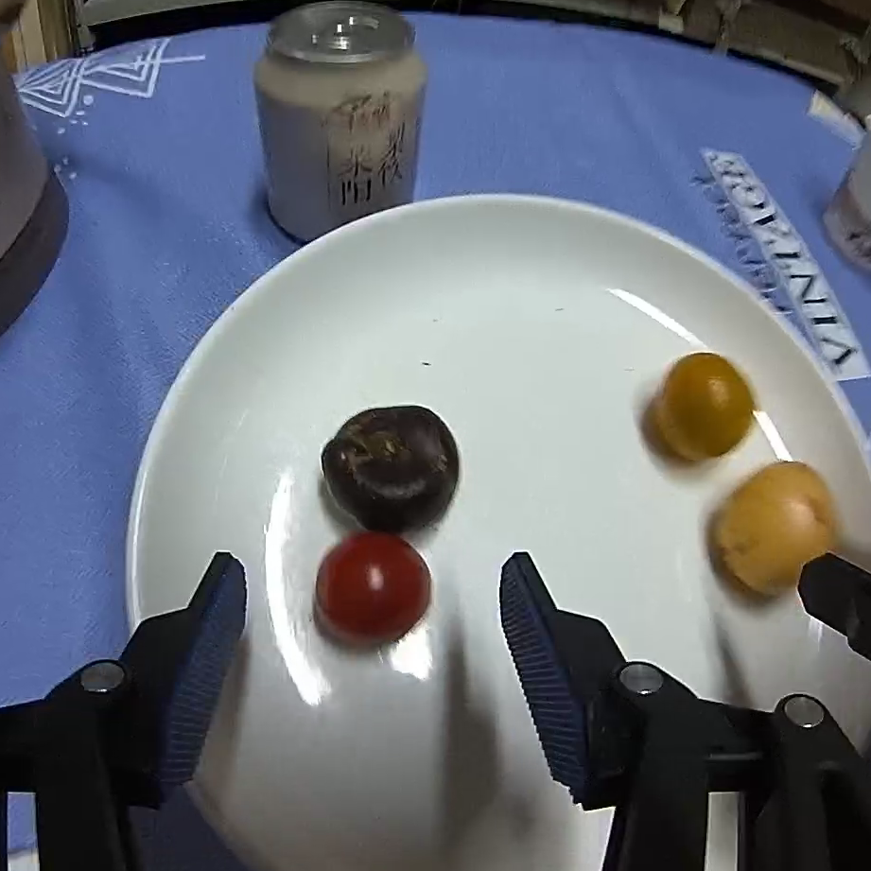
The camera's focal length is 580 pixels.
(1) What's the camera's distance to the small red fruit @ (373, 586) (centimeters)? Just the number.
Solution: 14.2
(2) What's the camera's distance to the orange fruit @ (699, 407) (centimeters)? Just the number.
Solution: 16.9
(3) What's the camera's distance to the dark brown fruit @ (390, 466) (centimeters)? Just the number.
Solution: 16.0
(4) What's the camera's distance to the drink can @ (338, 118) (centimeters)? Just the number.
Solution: 17.8
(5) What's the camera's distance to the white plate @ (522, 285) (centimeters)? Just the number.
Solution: 21.5
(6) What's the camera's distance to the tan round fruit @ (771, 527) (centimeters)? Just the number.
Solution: 14.7
